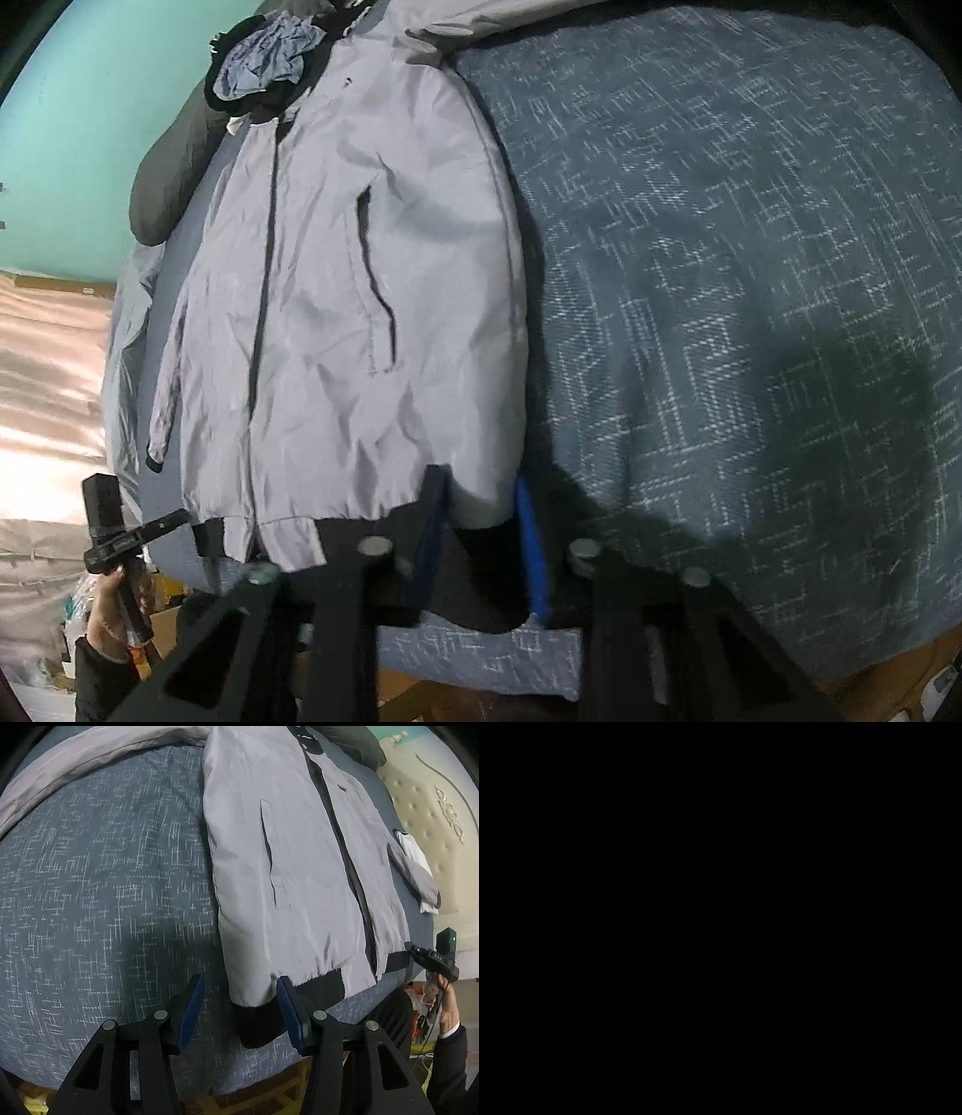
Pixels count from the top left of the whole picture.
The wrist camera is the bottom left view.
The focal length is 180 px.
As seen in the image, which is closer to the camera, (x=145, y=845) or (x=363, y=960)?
(x=145, y=845)

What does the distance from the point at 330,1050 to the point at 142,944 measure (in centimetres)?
13.3

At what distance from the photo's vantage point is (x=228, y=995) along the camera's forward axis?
0.147 metres

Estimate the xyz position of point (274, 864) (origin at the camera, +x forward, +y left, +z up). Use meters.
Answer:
(0.175, -0.034, 0.066)

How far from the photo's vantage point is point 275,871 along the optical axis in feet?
0.575

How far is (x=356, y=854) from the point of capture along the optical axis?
0.908ft

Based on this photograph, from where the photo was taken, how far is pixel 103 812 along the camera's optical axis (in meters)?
0.112

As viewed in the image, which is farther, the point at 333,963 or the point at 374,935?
the point at 374,935

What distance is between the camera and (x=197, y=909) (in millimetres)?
146

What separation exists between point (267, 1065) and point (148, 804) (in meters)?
0.292

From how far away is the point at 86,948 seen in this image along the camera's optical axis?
102 millimetres

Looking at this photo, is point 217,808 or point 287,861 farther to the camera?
point 287,861

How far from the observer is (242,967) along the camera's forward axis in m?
0.133

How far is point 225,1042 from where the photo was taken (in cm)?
13.8

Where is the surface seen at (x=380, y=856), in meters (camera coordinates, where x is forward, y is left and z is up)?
(0.341, -0.362, 0.191)

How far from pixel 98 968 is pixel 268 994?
0.438 feet

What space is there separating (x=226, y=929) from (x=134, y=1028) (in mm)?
94
